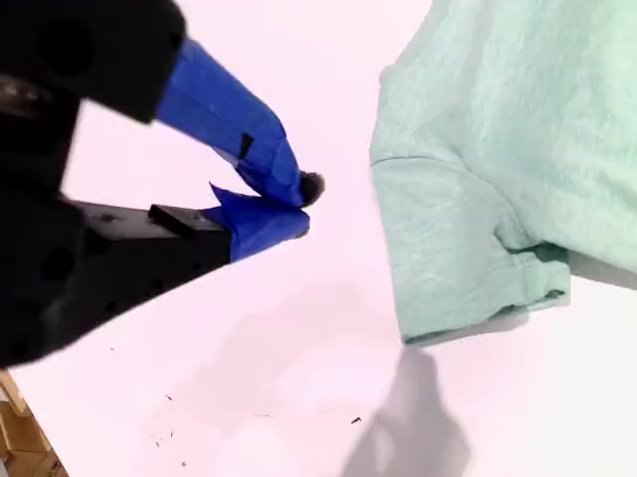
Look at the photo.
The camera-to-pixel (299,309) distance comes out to 8.3 inches.
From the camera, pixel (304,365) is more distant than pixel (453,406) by 1.7 inches.
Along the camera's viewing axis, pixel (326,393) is 7.4 inches out.
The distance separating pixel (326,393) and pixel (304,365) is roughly 0.7 inches.
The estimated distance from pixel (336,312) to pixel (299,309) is 0.9 inches.
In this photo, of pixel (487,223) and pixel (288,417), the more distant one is pixel (288,417).
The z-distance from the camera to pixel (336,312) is 7.7 inches.
